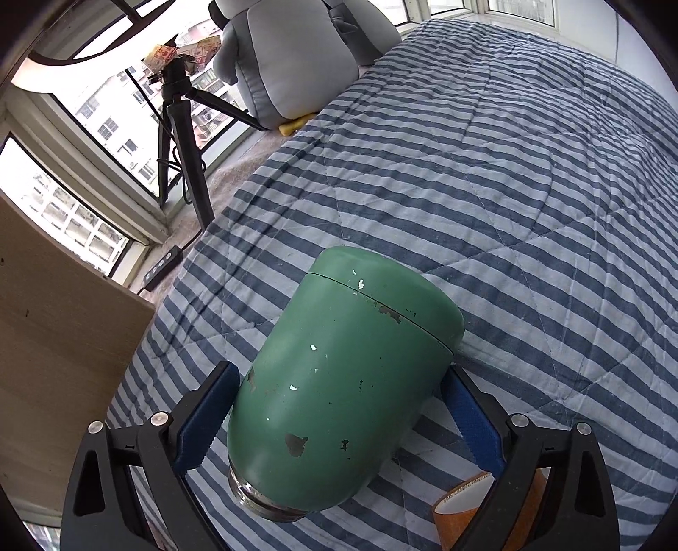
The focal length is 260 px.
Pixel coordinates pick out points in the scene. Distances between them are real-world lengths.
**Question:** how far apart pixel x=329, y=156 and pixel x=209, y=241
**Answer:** ~14.1 centimetres

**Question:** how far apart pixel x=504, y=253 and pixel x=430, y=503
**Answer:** ~15.8 centimetres

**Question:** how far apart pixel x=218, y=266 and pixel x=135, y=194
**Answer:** ~18.7 centimetres

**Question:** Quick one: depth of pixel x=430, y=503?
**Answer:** ~10.1 centimetres

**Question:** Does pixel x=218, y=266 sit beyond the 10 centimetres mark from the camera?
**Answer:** yes

